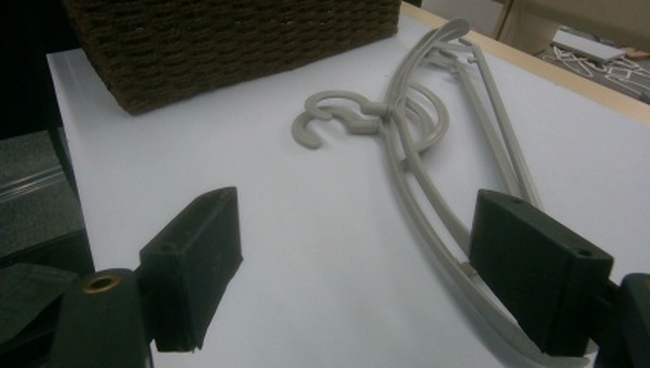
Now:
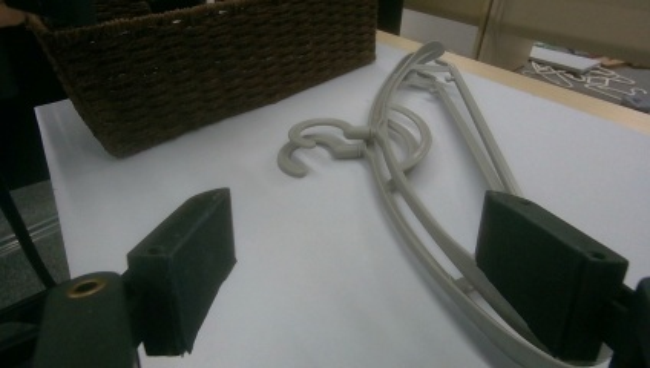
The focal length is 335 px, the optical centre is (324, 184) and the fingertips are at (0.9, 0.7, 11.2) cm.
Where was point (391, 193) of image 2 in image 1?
[404, 173]
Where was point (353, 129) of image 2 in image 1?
[370, 105]
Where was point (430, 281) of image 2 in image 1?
[435, 263]
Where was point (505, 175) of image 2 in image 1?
[518, 164]
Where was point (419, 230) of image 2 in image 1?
[429, 213]
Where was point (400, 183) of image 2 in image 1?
[414, 164]
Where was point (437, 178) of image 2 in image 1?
[451, 161]
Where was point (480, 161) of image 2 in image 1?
[495, 148]
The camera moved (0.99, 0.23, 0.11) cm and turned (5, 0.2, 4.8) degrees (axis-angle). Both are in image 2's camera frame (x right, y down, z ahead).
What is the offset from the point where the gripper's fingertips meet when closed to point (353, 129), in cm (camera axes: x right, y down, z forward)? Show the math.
In image 1: (370, 105)
Lens distortion: small
Corrected for the turn = (370, 105) rotated by (-5, -0.2, -4.8) degrees = (363, 132)
Shift in x = 363 - 353 = 10 px
Pixels from centre = 363 - 324 = 39 px
Depth = (focal length · move right - pixels from centre · move ahead) / shift = (335 · 0.99 - 39 · 0.11) / 10 = (331.65 - 4.29) / 10 = 327.36 / 10 = 32.7 cm
Right of the camera = (x - centre x) · depth / focal length = (353 - 324) · 32.7 / 335 = 2.8 cm
Down from the camera = (y - centre y) · depth / focal length = (129 - 184) · 32.7 / 335 = -5.4 cm
From the fingertips = (right, down, depth) - fingertips = (2.8, -5.4, 32.7) - (0.9, 0.7, 11.2) = (1.9, -6.1, 21.5) cm
Would the fingertips close on that exact spot? no
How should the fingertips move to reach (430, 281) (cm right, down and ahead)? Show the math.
In image 1: (435, 263)
Lens distortion: small
Corrected for the turn = (435, 263) rotated by (-5, -0.2, -4.8) degrees = (444, 285)
Shift in x = 444 - 430 = 14 px
Pixels from centre = 444 - 324 = 120 px
Depth = (focal length · move right - pixels from centre · move ahead) / shift = (335 · 0.99 - 120 · 0.11) / 14 = (331.65 - 13.2) / 14 = 318.45 / 14 = 22.7 cm
Right of the camera = (x - centre x) · depth / focal length = (430 - 324) · 22.7 / 335 = 7.2 cm
Down from the camera = (y - centre y) · depth / focal length = (281 - 184) · 22.7 / 335 = 6.6 cm
From the fingertips = (right, down, depth) - fingertips = (7.2, 6.6, 22.7) - (0.9, 0.7, 11.2) = (6.3, 5.9, 11.5) cm
Would the fingertips close on that exact spot? no
